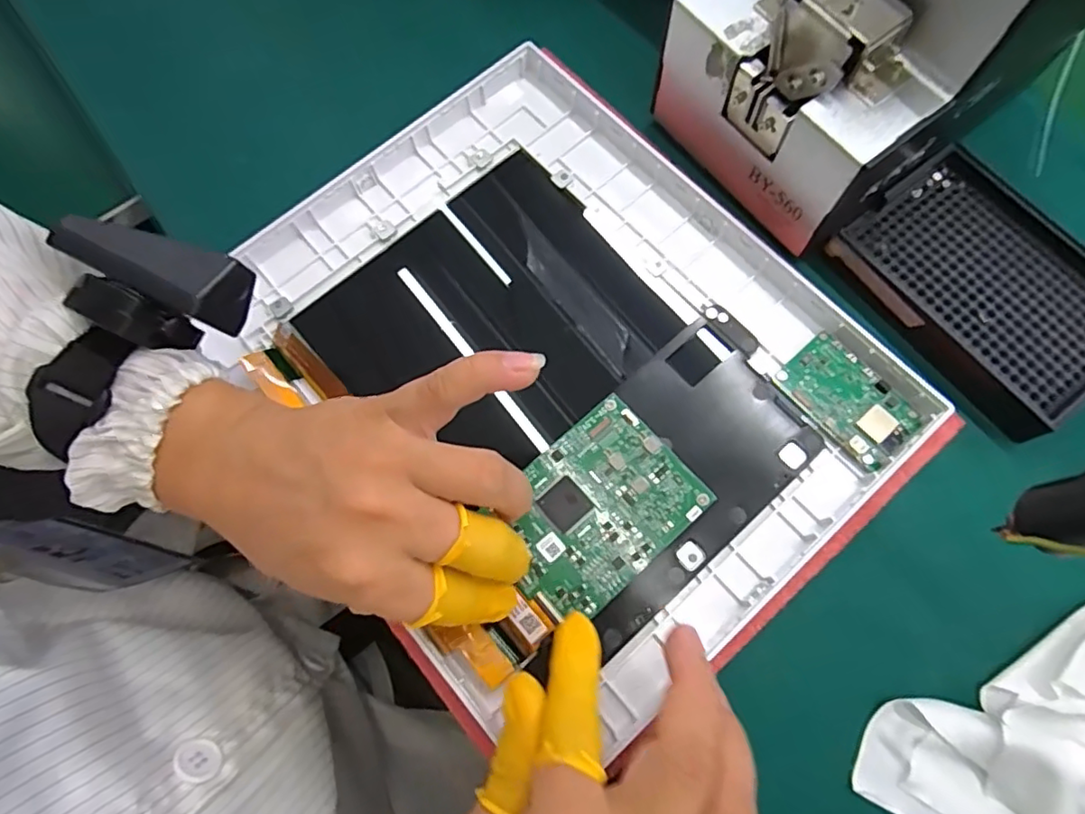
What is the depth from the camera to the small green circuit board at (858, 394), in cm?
29.1
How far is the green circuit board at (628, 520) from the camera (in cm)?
27.5
